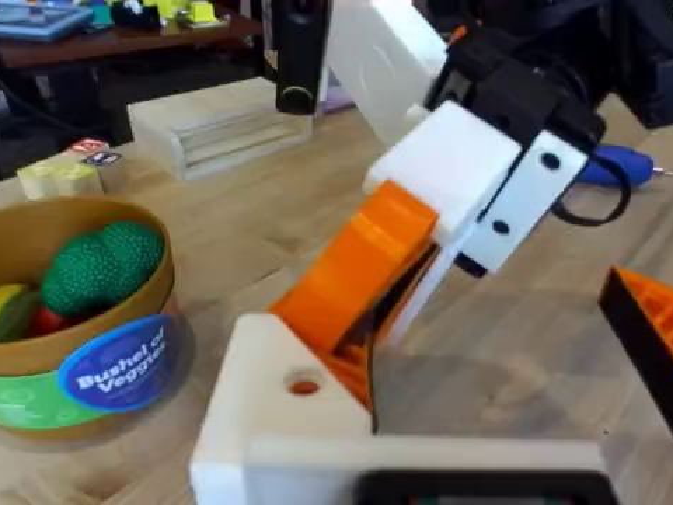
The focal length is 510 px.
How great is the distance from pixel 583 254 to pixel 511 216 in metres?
0.327

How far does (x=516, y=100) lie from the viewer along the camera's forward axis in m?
0.177

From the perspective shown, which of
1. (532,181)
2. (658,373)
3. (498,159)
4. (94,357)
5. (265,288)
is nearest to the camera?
(658,373)

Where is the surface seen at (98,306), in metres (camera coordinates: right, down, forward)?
(-0.136, 0.031, 0.302)

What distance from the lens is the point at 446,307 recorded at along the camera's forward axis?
0.419 metres

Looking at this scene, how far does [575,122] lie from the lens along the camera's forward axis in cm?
17.6

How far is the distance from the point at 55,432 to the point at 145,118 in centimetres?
39.5

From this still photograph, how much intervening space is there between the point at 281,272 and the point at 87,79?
1283 mm

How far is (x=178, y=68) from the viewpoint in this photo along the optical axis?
3133 mm

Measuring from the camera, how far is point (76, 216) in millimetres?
364

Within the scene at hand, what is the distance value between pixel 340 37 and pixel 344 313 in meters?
0.195

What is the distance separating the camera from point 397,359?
37.3 cm

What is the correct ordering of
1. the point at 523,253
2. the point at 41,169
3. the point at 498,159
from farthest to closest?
1. the point at 41,169
2. the point at 523,253
3. the point at 498,159

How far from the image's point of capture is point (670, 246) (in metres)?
0.499

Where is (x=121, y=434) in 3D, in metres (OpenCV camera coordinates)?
(-0.133, 0.112, 0.324)

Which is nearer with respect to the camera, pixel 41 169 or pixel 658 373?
pixel 658 373

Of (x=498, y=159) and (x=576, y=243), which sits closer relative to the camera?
(x=498, y=159)

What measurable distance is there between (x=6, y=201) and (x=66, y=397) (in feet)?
1.161

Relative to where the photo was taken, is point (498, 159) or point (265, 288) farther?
point (265, 288)

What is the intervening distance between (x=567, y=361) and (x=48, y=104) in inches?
60.56

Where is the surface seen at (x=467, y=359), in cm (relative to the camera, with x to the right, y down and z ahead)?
(9.8, 8.0, 37.4)

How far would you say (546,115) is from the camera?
174 mm

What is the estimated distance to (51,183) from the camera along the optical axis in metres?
0.528
